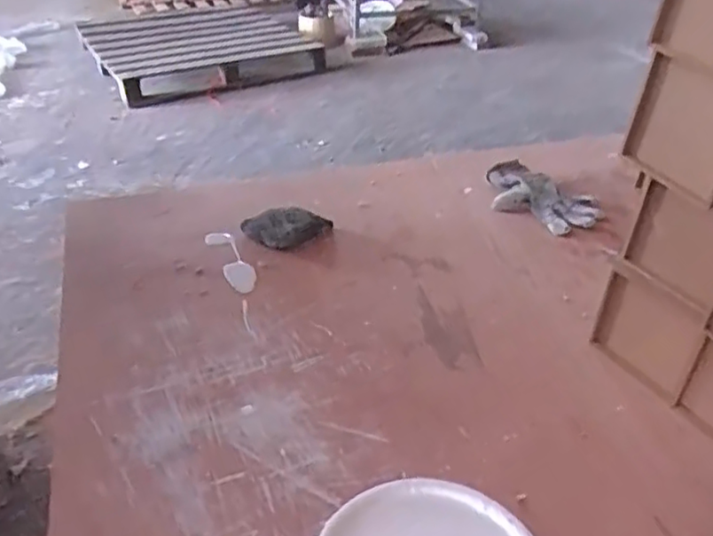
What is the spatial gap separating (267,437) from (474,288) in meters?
0.35

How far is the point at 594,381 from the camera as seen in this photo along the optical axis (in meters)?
0.69

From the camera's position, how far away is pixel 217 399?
64.2cm

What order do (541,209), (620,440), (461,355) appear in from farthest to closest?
(541,209), (461,355), (620,440)

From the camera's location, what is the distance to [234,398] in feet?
2.12

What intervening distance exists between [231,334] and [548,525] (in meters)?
0.38

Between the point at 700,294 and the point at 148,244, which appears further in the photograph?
the point at 148,244

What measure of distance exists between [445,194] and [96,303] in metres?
0.54

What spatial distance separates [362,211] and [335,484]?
468mm

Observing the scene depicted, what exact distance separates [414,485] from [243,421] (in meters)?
0.19

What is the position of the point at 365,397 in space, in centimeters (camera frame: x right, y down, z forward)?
(1.0, 13.5, 66.2)

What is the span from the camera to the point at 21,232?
209.1 cm

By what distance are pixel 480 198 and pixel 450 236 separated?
4.31 inches

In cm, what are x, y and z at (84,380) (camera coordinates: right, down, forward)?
(-28.7, 11.9, 67.0)

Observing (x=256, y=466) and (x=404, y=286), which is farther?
(x=404, y=286)

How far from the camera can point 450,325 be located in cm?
76.1

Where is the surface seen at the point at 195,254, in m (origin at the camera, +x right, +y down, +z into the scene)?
(-0.214, -0.018, 0.844)

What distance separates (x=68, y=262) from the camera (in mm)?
833

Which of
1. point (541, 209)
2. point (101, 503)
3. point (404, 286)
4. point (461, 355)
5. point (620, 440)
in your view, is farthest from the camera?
point (541, 209)

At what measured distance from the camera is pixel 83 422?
2.018ft

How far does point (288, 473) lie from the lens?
583 mm

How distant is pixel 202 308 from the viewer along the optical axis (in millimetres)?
753
